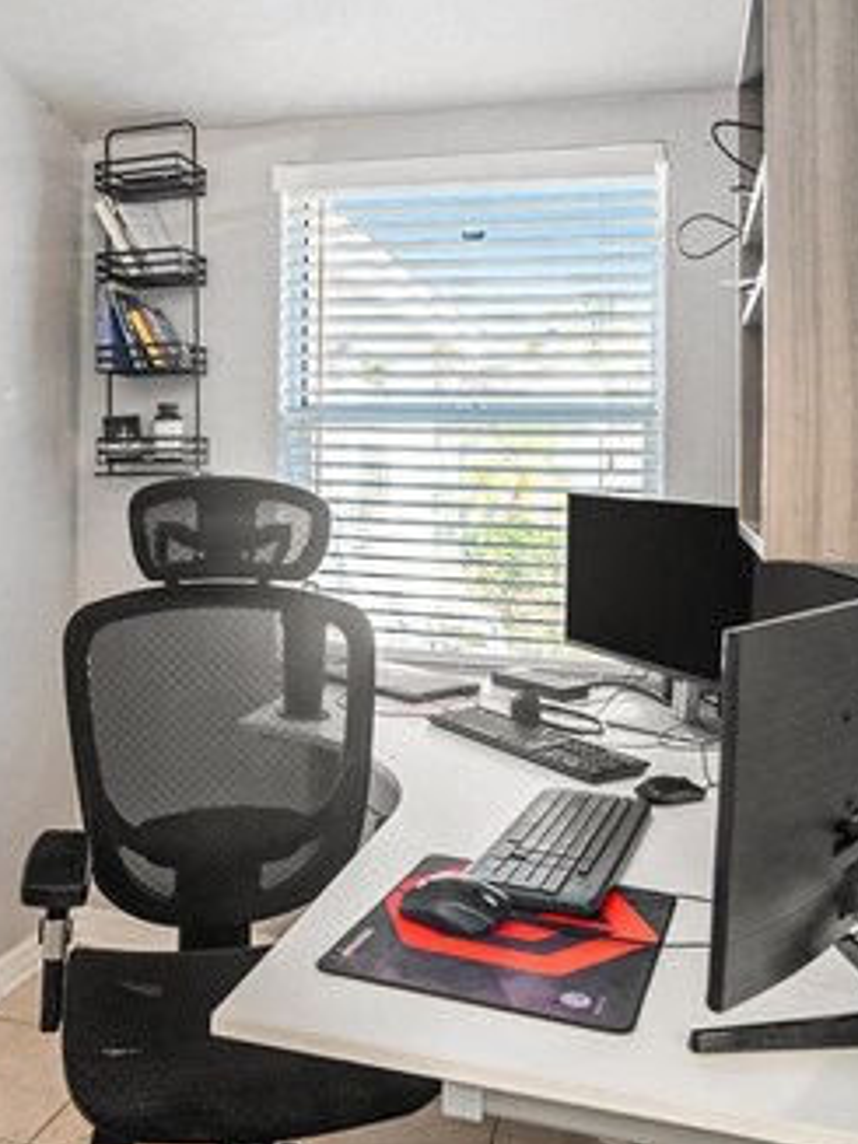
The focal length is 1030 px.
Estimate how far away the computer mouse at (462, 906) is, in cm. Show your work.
Opposite edges: (409, 889), (504, 921)
Actual size ≈ 12.1 cm
Size in the image = √((504 - 409)² + (921 - 889)²) = 100 px
Distance from the camera = focal length × actual size / size in the image = 1030 × 12.1 / 100 = 124.6 cm
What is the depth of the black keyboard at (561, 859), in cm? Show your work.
Opposite edges: (476, 857), (633, 855)
Actual size ≈ 21.5 cm
Size in the image = √((633 - 476)² + (857 - 855)²) = 157 px
Distance from the camera = focal length × actual size / size in the image = 1030 × 21.5 / 157 = 141.1 cm
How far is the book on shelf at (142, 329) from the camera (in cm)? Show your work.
Opposite edges: (121, 290), (166, 369)
Actual size ≈ 26.6 cm
Size in the image = √((166 - 121)² + (369 - 290)²) = 91 px
Distance from the camera = focal length × actual size / size in the image = 1030 × 26.6 / 91 = 301.1 cm
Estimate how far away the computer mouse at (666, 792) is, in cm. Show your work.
Opposite edges: (635, 790), (706, 790)
Actual size ≈ 12.0 cm
Size in the image = 706 - 635 = 71 px
Distance from the camera = focal length × actual size / size in the image = 1030 × 12.0 / 71 = 174.1 cm
